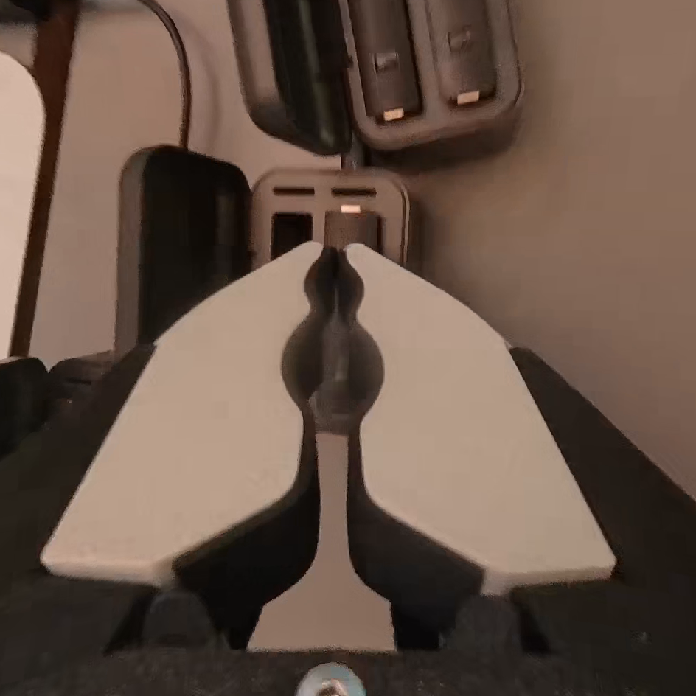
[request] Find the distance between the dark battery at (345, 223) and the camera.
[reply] 160 millimetres.
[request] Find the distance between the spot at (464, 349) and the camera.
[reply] 96 millimetres.
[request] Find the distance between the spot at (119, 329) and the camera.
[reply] 142 millimetres.
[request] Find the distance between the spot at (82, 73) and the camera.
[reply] 230 millimetres.
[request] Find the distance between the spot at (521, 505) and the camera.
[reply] 73 millimetres.
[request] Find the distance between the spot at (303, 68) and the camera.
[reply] 161 millimetres.
